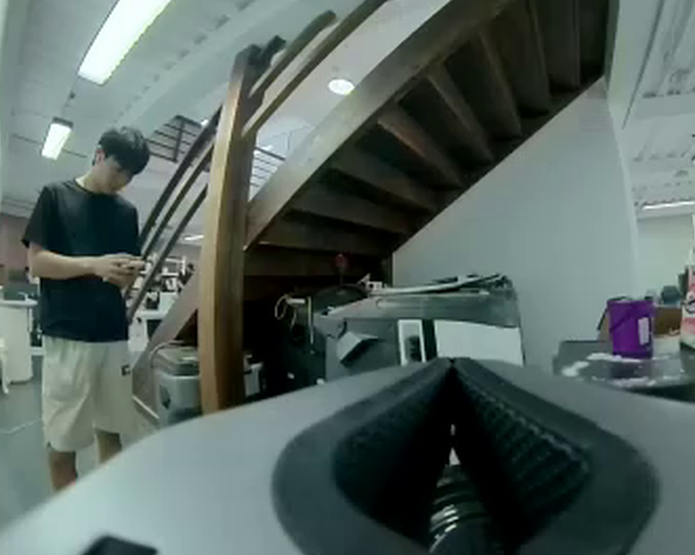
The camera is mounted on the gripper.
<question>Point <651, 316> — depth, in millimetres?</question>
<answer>722 millimetres</answer>
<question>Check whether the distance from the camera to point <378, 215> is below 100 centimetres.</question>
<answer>no</answer>
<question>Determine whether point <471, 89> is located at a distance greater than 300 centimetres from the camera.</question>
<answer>no</answer>
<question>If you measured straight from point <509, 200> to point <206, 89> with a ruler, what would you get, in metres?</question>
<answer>2.269 metres</answer>
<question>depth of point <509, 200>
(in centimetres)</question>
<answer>193.1 centimetres</answer>
